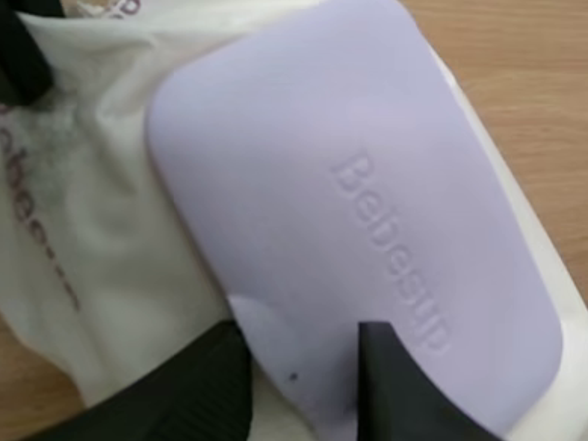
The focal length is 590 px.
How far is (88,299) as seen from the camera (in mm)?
120

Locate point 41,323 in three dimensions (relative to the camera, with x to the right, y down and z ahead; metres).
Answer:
(-0.050, 0.021, 0.127)

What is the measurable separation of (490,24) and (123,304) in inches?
7.67

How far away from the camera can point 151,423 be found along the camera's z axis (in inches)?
3.00

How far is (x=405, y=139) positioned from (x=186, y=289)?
0.053 m

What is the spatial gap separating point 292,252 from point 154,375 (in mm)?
32

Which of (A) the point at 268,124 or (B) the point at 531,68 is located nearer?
(A) the point at 268,124

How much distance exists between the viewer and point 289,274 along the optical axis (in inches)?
4.36

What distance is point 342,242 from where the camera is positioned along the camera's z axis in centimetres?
11.2

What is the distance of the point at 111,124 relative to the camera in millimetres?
112

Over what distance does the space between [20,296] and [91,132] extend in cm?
3.8

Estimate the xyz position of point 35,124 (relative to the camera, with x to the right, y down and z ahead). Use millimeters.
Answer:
(-50, -19, 121)

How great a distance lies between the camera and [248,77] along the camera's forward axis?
0.363 ft

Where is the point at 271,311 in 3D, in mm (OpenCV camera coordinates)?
(-4, 17, 111)

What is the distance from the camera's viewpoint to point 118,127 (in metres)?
0.112

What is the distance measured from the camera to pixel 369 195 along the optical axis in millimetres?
114

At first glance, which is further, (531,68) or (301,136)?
(531,68)

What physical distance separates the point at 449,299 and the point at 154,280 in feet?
0.191

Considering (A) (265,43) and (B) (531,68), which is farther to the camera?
(B) (531,68)

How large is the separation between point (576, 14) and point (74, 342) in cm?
25.5

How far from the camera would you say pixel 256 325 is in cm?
11.1
